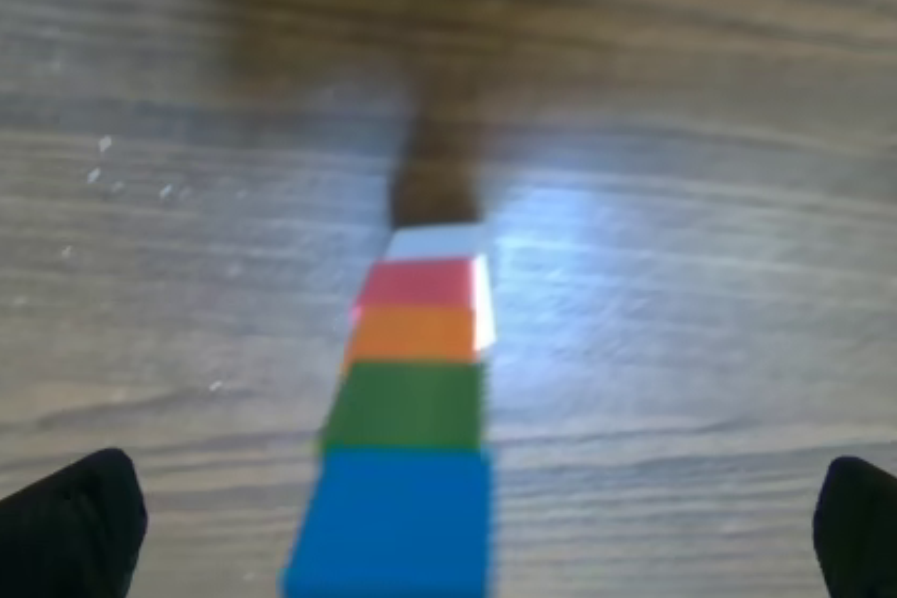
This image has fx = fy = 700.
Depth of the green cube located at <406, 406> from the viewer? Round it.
5 in
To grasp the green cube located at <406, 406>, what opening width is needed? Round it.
1 in
